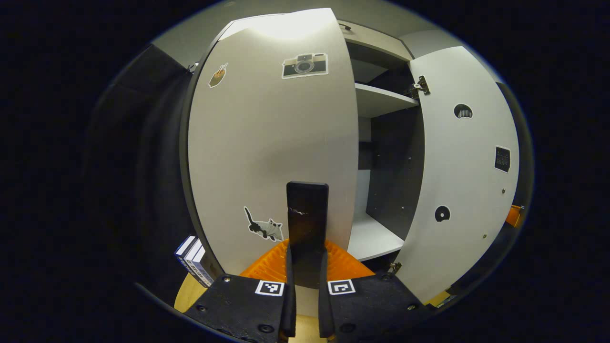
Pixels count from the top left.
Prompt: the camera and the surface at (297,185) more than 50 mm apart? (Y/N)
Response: Y

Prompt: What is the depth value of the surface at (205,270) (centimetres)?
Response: 11.8 cm

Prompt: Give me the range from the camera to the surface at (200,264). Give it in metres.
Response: 0.113 m

